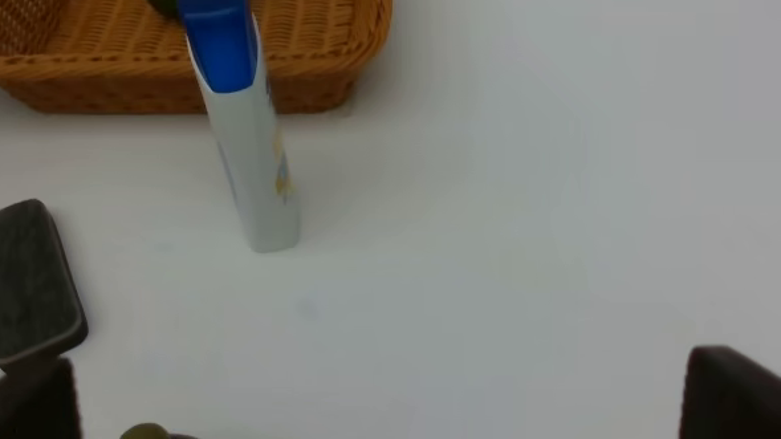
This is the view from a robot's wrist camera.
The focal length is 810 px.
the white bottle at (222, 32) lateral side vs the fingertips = left
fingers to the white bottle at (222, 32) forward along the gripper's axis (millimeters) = 257
